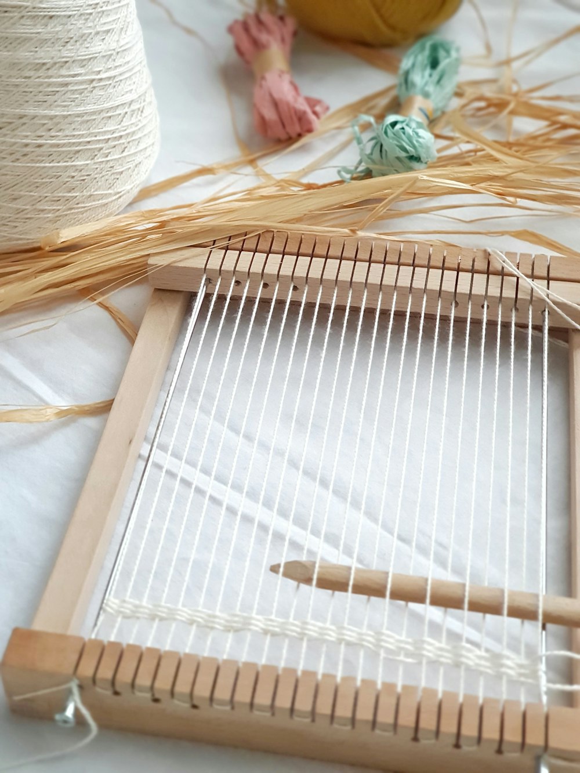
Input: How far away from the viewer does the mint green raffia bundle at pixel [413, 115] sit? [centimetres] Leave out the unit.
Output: 70
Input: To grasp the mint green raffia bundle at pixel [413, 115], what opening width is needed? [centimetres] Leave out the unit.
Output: 4
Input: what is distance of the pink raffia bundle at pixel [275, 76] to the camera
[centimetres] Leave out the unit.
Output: 74
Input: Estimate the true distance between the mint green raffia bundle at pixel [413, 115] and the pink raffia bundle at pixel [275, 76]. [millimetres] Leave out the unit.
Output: 88
